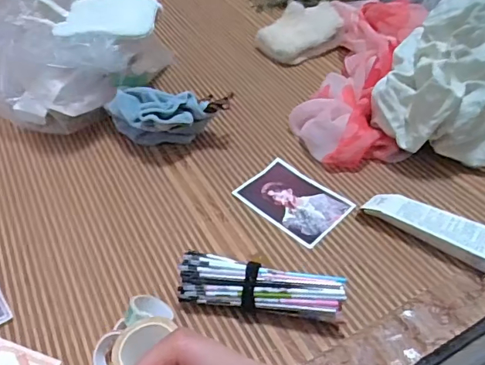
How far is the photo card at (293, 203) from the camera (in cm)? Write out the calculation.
Opposite edges: (257, 174), (333, 228)
True size ~ 9.7 cm
Apparent size = sqrt((333 - 257)**2 + (228 - 174)**2) = 93 px
Focal length ~ 480 px
Distance from the camera = focal length * true size / apparent size = 480 * 9.7 / 93 = 50.1 cm
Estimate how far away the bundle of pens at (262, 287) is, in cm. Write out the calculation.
Opposite edges: (179, 274), (345, 301)
True size ~ 13.8 cm
Apparent size = sqrt((345 - 179)**2 + (301 - 274)**2) = 168 px
Distance from the camera = focal length * true size / apparent size = 480 * 13.8 / 168 = 39.4 cm
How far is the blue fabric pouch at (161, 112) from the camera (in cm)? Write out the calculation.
Opposite edges: (110, 100), (227, 108)
True size ~ 13.4 cm
Apparent size = sqrt((227 - 110)**2 + (108 - 100)**2) = 117 px
Distance from the camera = focal length * true size / apparent size = 480 * 13.4 / 117 = 55.0 cm
